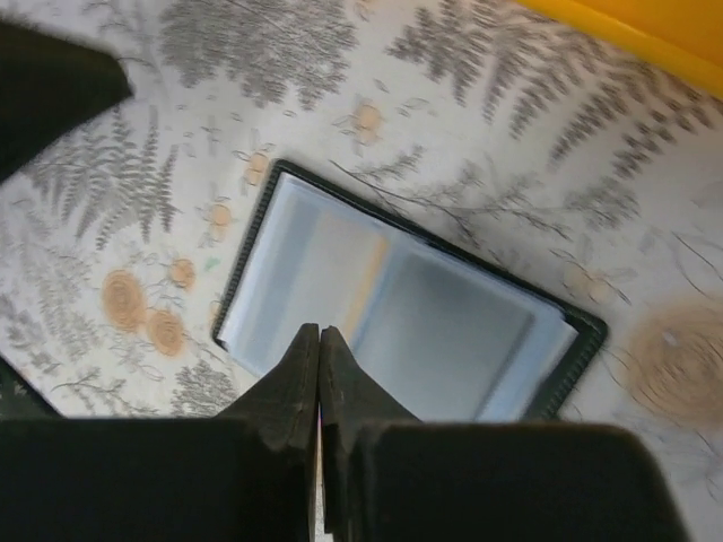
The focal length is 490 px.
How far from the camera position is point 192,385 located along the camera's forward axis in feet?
0.915

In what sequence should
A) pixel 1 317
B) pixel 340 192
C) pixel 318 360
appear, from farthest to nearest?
1. pixel 1 317
2. pixel 340 192
3. pixel 318 360

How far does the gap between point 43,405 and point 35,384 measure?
0.058ft

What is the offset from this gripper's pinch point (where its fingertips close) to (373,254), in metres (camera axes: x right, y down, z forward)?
(0.017, -0.027, 0.072)

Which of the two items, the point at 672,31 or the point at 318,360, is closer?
the point at 318,360

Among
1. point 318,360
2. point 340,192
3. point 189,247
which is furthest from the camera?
point 189,247

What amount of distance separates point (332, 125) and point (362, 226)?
0.048 m

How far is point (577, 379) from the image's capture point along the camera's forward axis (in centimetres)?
18.8

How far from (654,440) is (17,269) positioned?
404mm

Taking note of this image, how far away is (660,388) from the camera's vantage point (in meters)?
0.179

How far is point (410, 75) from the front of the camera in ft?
0.674

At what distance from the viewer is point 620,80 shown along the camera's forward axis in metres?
0.175

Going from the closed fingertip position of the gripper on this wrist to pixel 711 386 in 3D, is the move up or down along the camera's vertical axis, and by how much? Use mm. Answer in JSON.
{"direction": "down", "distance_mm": 19}

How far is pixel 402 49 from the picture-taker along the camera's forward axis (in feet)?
0.676

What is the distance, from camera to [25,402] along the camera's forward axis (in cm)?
36.0

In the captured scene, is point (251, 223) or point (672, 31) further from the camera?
point (251, 223)

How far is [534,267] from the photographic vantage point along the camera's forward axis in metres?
0.193

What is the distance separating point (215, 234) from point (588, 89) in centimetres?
18.4

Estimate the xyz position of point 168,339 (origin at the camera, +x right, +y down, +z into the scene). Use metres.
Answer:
(-0.115, 0.041, 0.283)

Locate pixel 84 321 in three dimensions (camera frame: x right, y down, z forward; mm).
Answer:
(-189, 34, 317)

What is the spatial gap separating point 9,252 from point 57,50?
0.288 metres

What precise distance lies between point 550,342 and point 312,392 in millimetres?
130

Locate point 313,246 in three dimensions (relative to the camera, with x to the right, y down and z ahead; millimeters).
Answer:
(-23, -12, 233)

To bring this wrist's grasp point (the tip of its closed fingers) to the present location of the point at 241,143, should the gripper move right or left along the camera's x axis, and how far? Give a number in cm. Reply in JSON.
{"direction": "left", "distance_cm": 4.9}

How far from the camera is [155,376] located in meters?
0.292

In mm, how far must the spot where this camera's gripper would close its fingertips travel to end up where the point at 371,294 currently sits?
77

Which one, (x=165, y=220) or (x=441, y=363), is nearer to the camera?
(x=441, y=363)
